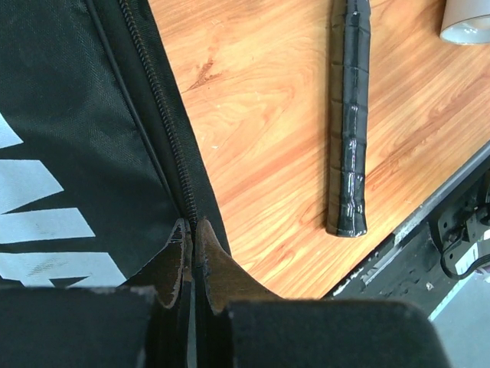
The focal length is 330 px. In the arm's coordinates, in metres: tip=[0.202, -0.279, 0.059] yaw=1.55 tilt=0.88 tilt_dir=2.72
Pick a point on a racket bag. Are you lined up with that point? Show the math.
Racket bag: at (4, 115)
Going straight down, the gripper lands at: (157, 209)
Error right in the image ≈ -0.077 m
Error up in the image ≈ 0.049 m
Image right, in the arm's axes = (cos(yaw), sin(yaw)) = (cos(1.55), sin(1.55)) = (0.021, 1.000)
Image up, in the arm's axes = (-sin(yaw), cos(yaw)) = (-1.000, 0.021)
Move = error right × image right + error up × image up = -0.077 × (0.021, 1.000) + 0.049 × (-1.000, 0.021) = (-0.051, -0.076) m
Target = tip + move = (0.202, -0.279) + (-0.051, -0.076) = (0.151, -0.355) m
Length of the move = √((-0.051)² + (-0.076)²) = 0.092 m
Lined up (within 0.02 m)? 0.092 ≥ 0.02, so no
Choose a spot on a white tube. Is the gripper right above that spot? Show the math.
White tube: at (478, 18)
Going straight down, the gripper lands at: (157, 209)
Error right in the image ≈ 0.255 m
Error up in the image ≈ 0.143 m
Image right, in the arm's axes = (cos(yaw), sin(yaw)) = (cos(1.55), sin(1.55)) = (0.021, 1.000)
Image up, in the arm's axes = (-sin(yaw), cos(yaw)) = (-1.000, 0.021)
Move = error right × image right + error up × image up = 0.255 × (0.021, 1.000) + 0.143 × (-1.000, 0.021) = (-0.138, 0.258) m
Target = tip + move = (0.202, -0.279) + (-0.138, 0.258) = (0.064, -0.021) m
Length of the move = √((-0.138)² + 0.258²) = 0.293 m
Lined up (within 0.02 m)? 0.293 ≥ 0.02, so no
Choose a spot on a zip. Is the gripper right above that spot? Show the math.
Zip: at (161, 100)
Going straight down, the gripper lands at: (157, 209)
Error right in the image ≈ 0.000 m
Error up in the image ≈ 0.062 m
Image right, in the arm's axes = (cos(yaw), sin(yaw)) = (cos(1.55), sin(1.55)) = (0.021, 1.000)
Image up, in the arm's axes = (-sin(yaw), cos(yaw)) = (-1.000, 0.021)
Move = error right × image right + error up × image up = 0.000 × (0.021, 1.000) + 0.062 × (-1.000, 0.021) = (-0.062, 0.001) m
Target = tip + move = (0.202, -0.279) + (-0.062, 0.001) = (0.140, -0.278) m
Length of the move = √((-0.062)² + 0.001²) = 0.062 m
Lined up (within 0.02 m)? 0.062 ≥ 0.02, so no
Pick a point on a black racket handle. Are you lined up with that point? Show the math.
Black racket handle: at (350, 115)
Going straight down, the gripper lands at: (157, 209)
Error right in the image ≈ 0.137 m
Error up in the image ≈ 0.062 m
Image right, in the arm's axes = (cos(yaw), sin(yaw)) = (cos(1.55), sin(1.55)) = (0.021, 1.000)
Image up, in the arm's axes = (-sin(yaw), cos(yaw)) = (-1.000, 0.021)
Move = error right × image right + error up × image up = 0.137 × (0.021, 1.000) + 0.062 × (-1.000, 0.021) = (-0.059, 0.138) m
Target = tip + move = (0.202, -0.279) + (-0.059, 0.138) = (0.143, -0.141) m
Length of the move = √((-0.059)² + 0.138²) = 0.150 m
Lined up (within 0.02 m)? 0.150 ≥ 0.02, so no
